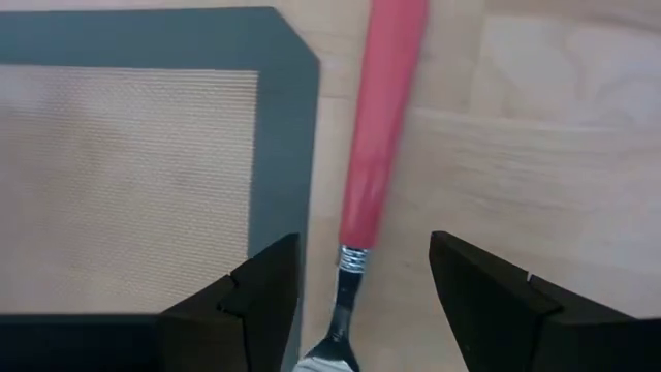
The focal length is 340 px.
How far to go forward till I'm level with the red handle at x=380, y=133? 0.028 metres.
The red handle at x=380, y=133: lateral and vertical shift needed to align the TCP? Right 0.007 metres and up 0.031 metres.
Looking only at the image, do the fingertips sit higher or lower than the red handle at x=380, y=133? Lower.
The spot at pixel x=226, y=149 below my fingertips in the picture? No.
